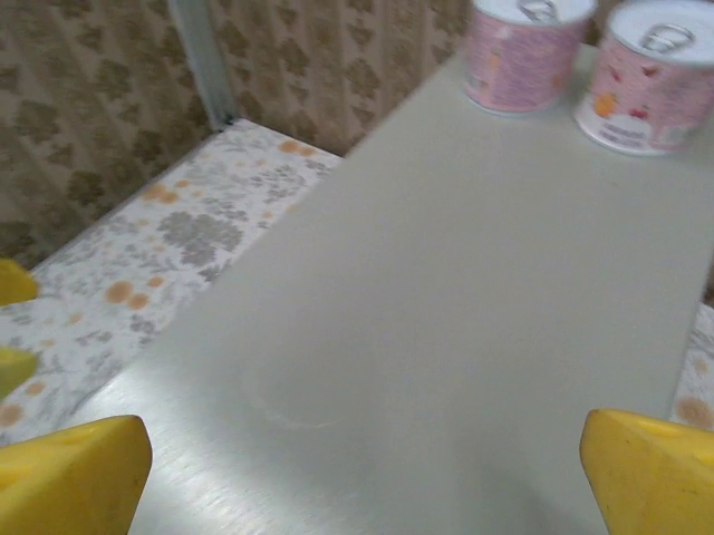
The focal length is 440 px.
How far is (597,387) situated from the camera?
0.184 m

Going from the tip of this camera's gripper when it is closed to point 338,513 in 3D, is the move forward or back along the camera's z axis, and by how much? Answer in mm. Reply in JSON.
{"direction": "forward", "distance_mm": 66}

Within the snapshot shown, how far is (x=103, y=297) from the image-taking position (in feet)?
2.141

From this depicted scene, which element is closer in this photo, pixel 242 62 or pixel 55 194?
pixel 55 194

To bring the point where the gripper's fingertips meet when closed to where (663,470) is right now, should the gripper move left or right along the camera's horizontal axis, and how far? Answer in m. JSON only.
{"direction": "right", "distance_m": 0.048}

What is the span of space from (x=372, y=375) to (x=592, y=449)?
111 millimetres

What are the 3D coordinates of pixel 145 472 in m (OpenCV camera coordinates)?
(-0.046, 0.044, 0.093)

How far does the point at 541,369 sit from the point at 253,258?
0.500 feet

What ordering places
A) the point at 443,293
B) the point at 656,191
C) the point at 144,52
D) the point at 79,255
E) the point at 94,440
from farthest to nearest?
the point at 144,52 > the point at 79,255 > the point at 656,191 > the point at 443,293 > the point at 94,440

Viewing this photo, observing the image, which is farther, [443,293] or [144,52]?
[144,52]

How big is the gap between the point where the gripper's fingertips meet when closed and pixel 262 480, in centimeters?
9.6

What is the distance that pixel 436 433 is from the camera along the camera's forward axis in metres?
0.176

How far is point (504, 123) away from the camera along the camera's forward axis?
0.297 metres

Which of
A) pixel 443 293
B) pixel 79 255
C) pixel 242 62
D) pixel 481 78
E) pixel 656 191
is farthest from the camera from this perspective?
pixel 242 62

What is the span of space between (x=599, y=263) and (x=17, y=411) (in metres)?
0.676

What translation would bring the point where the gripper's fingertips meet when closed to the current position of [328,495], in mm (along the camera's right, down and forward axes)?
(-13, 51, 70)

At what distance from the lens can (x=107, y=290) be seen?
661mm

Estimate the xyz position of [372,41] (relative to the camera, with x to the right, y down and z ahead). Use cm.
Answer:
(1.7, -33.3, 63.9)

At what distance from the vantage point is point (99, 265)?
69.1 cm

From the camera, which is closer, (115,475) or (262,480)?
(115,475)

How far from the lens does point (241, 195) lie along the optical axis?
0.775 meters

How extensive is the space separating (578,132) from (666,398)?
7.13 inches

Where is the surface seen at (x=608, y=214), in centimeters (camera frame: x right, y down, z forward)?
(13.9, -3.0, 24.2)

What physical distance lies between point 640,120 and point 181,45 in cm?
82.9

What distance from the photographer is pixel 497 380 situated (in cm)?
18.8

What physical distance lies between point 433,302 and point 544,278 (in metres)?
0.059

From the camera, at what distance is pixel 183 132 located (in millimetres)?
908
